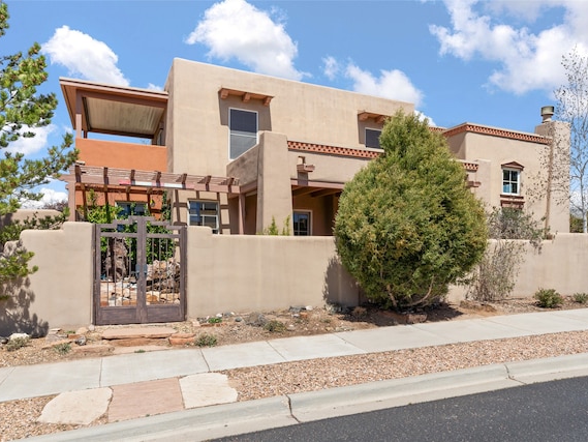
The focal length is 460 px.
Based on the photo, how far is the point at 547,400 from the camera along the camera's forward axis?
5396 mm

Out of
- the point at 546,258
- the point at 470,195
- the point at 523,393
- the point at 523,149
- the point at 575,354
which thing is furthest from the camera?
the point at 523,149

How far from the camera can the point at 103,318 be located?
8562mm

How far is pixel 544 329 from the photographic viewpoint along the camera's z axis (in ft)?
29.4

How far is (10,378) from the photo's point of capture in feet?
20.3

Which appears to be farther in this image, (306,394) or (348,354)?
(348,354)

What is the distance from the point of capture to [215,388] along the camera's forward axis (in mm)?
5669

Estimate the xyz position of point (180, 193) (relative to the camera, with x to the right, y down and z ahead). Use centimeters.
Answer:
(-385, -95, 1578)

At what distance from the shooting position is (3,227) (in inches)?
351

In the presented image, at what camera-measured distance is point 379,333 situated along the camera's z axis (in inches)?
339

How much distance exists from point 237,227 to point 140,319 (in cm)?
799

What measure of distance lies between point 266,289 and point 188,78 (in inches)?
367

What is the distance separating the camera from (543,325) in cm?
935

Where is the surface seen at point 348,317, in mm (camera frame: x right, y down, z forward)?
(1181, 2066, 9928)

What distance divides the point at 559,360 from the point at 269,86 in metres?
13.7

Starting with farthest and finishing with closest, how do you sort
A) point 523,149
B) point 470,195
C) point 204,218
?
point 523,149
point 204,218
point 470,195

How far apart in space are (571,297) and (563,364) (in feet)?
23.7

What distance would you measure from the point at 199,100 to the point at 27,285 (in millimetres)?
9753

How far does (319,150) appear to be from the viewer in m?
14.3

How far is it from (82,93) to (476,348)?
46.1ft

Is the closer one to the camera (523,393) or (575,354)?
(523,393)

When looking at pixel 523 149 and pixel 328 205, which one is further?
pixel 523 149

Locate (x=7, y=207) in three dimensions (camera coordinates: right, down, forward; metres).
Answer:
(-4.35, -0.21, 7.14)
